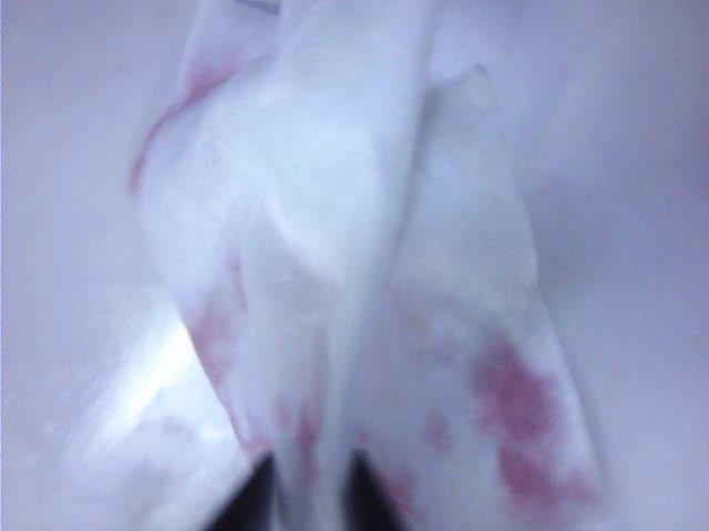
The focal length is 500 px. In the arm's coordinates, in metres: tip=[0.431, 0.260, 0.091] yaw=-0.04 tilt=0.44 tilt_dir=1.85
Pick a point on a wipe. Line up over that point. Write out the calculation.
Wipe: at (366, 277)
Going straight down, the gripper lands at: (360, 365)
Error right in the picture ≈ 0.001 m
Error up in the picture ≈ 0.026 m
Picture right, in the arm's axes = (cos(yaw), sin(yaw)) = (cos(-0.04), sin(-0.04)) = (0.999, -0.040)
Picture up, in the arm's axes = (-sin(yaw), cos(yaw)) = (0.040, 0.999)
Move = error right * picture right + error up * picture up = 0.001 * (0.999, -0.040) + 0.026 * (0.040, 0.999) = (0.002, 0.026) m
Target = tip + move = (0.431, 0.260) + (0.002, 0.026) = (0.433, 0.286) m
Length of the move = sqrt(0.002^2 + 0.026^2) = 0.026 m
Lined up before the move (within 0.02 m)? 0.026 >= 0.02, so no
